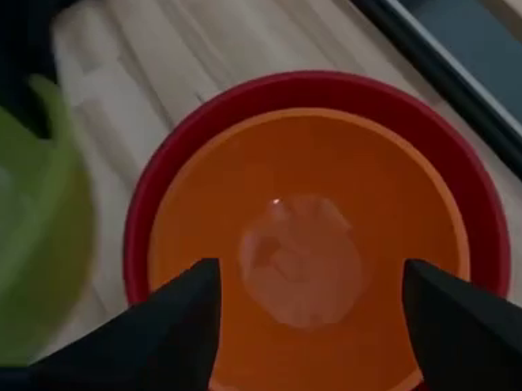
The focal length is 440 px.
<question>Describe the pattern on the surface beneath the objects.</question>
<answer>Pale wood-like strips</answer>
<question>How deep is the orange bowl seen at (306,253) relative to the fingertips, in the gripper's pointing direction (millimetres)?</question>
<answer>about 241mm</answer>
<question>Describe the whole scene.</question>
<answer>An orange bowl sits inside a red one, with part of a green bowl at the left edge. They are on a pale surface that looks like wood, and the dark fingers of a gripper reach in from the bottom. The photo is dim and somewhat blurry.</answer>
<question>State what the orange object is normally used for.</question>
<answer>It is a bowl, normally used for holding or serving food.</answer>
